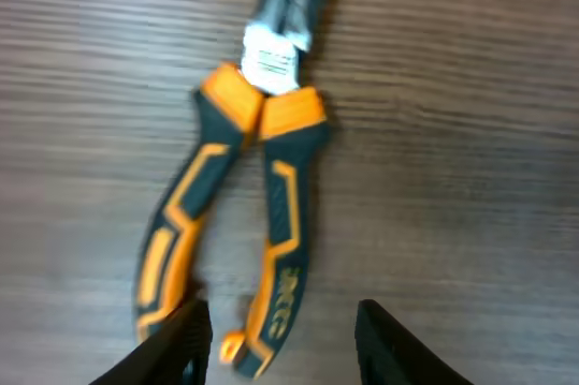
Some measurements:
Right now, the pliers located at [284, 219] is 28 mm from the gripper tips.
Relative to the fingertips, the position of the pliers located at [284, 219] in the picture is higher.
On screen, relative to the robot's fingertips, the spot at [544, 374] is lower.
